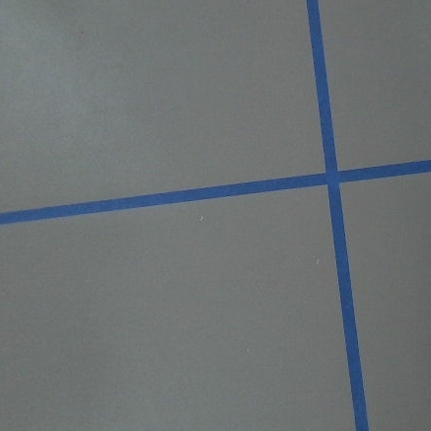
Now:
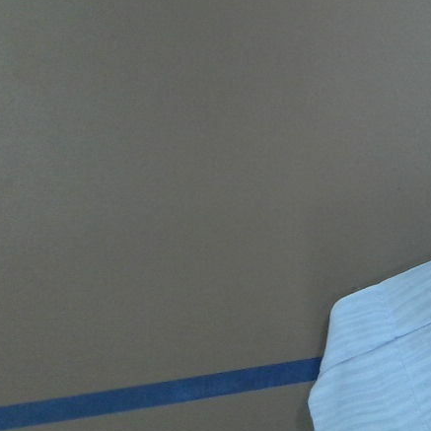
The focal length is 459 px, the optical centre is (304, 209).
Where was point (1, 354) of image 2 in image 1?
[374, 142]
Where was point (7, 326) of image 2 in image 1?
[375, 127]
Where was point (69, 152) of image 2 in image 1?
[393, 27]
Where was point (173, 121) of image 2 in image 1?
out of view
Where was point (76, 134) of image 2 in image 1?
[395, 16]
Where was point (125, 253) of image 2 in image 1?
out of view
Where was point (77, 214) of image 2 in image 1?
[404, 65]
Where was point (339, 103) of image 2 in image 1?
out of view
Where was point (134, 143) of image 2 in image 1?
out of view
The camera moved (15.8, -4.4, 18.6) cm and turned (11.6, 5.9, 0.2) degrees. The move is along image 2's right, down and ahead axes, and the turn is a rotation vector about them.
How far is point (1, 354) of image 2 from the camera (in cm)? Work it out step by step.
Same point in image 1: (374, 142)
Lens distortion: small
Without the rotation = (374, 142) rotated by (-11.6, -5.9, -0.2) degrees = (326, 236)
Shift in x = 326 - 1 = 325 px
Pixels from centre = 326 - 304 = 22 px
Depth = (focal length * move right - pixels from centre * move ahead) / shift = (459 * 15.8 - 22 * 18.6) / 325 = (7252.2 - 409.2) / 325 = 6843 / 325 = 21.1 cm
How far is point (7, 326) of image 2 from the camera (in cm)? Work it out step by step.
Same point in image 1: (375, 127)
Lens distortion: small
Without the rotation = (375, 127) rotated by (-11.6, -5.9, -0.2) degrees = (326, 221)
Shift in x = 326 - 7 = 319 px
Pixels from centre = 326 - 304 = 22 px
Depth = (focal length * move right - pixels from centre * move ahead) / shift = (459 * 15.8 - 22 * 18.6) / 319 = (7252.2 - 409.2) / 319 = 6843 / 319 = 21.5 cm
